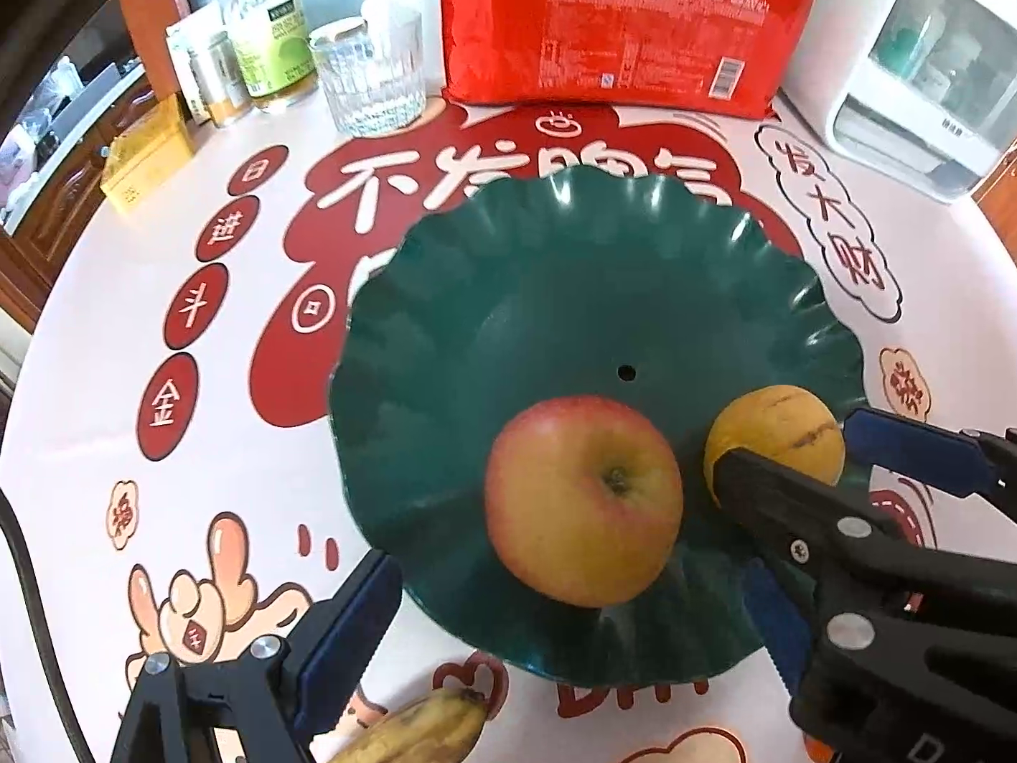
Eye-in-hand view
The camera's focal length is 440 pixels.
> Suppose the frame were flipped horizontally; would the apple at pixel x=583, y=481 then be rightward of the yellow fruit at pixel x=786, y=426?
yes
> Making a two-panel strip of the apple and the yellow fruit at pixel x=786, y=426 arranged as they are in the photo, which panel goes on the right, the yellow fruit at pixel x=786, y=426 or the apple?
the yellow fruit
